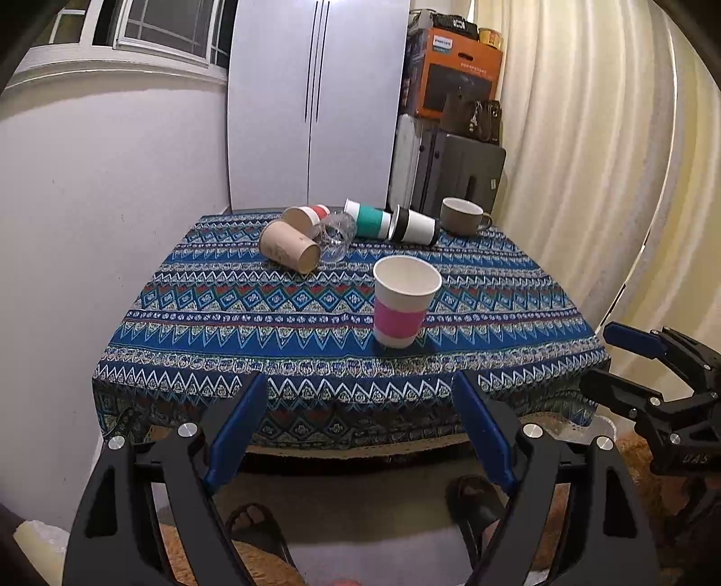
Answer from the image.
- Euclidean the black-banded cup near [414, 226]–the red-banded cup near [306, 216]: 20.2 cm
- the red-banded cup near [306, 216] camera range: 46.6 cm
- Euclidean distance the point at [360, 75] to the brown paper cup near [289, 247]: 142.8 cm
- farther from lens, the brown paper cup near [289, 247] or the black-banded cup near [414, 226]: the black-banded cup
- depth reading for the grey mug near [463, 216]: 57.3 cm
